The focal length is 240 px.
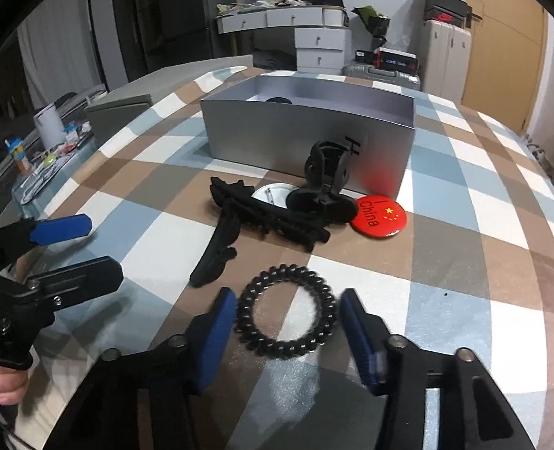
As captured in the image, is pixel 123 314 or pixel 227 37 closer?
pixel 123 314

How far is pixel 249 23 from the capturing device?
4.249ft

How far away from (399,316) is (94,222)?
263 millimetres

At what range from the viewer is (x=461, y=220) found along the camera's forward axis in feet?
0.510

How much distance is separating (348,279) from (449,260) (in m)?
0.075

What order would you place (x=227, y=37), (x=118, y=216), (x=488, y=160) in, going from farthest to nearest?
(x=227, y=37) > (x=488, y=160) > (x=118, y=216)

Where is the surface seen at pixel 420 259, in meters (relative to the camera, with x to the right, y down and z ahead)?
(0.093, 0.022, 0.137)

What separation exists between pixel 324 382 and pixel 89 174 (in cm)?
36.6

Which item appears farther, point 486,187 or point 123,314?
point 486,187

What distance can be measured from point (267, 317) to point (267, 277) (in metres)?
0.022

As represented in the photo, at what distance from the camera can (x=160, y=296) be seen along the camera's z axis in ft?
0.438

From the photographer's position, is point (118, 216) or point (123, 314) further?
point (118, 216)

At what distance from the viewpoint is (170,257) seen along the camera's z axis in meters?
0.154

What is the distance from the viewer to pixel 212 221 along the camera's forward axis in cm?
17.5

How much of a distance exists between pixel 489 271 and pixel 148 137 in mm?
426

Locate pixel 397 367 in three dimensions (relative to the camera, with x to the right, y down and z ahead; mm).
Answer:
(38, 45, 60)

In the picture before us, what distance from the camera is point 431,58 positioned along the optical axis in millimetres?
998

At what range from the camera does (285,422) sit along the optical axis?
0.271 ft

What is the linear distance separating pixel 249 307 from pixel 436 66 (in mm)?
1687

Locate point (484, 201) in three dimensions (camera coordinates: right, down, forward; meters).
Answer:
(0.200, -0.025, 0.170)

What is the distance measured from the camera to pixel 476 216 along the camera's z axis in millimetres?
158

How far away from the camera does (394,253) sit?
142 mm

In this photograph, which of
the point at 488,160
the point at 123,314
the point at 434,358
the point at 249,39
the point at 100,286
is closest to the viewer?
the point at 434,358
